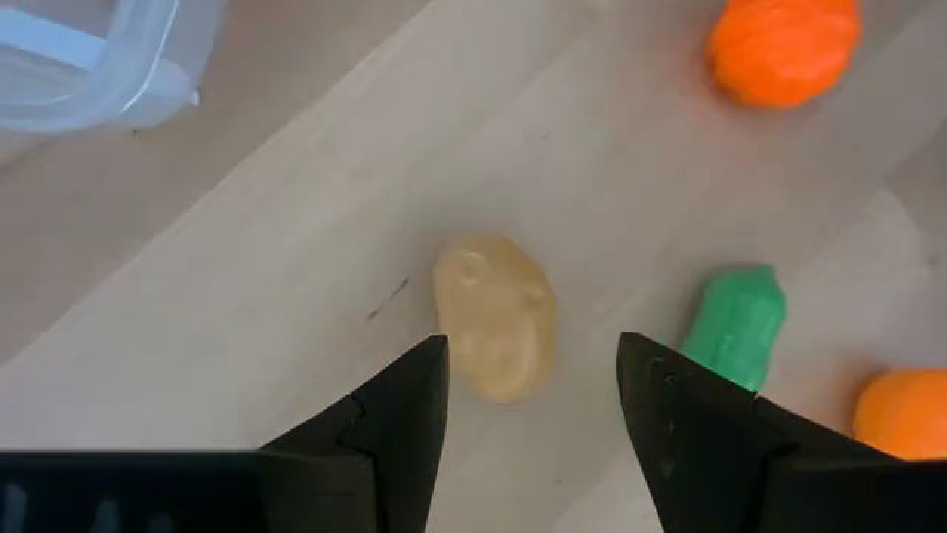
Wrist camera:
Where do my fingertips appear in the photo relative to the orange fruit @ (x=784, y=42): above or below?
below

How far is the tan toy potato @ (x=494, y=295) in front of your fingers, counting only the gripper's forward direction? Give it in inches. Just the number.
1.9

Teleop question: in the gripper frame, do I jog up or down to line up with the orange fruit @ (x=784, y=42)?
up

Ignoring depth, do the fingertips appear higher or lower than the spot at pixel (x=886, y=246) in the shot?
lower

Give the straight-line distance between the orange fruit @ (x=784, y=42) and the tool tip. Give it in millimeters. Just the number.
158

